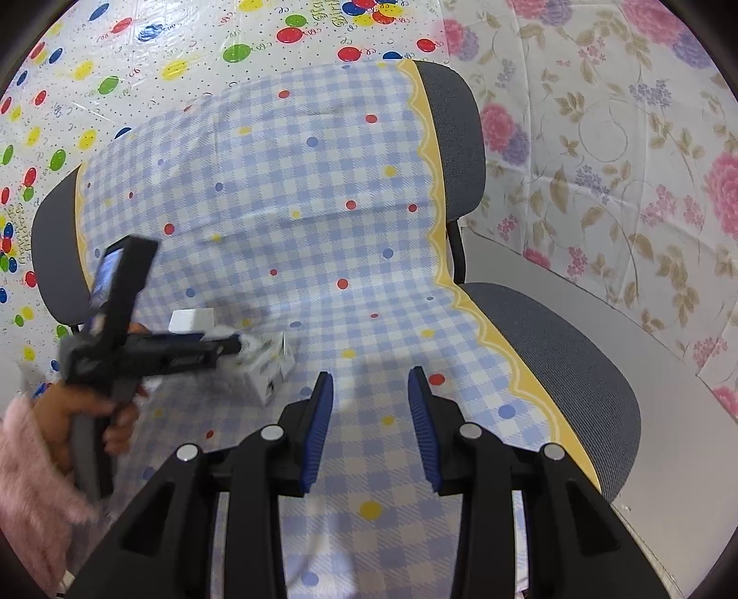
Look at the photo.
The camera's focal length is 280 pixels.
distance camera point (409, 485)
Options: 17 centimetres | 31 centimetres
17 centimetres
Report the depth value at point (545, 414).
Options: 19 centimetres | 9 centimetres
19 centimetres
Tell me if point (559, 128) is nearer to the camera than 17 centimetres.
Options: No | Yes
No
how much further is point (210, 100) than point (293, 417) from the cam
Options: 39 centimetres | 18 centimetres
18 centimetres
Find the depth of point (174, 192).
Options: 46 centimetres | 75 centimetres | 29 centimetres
29 centimetres
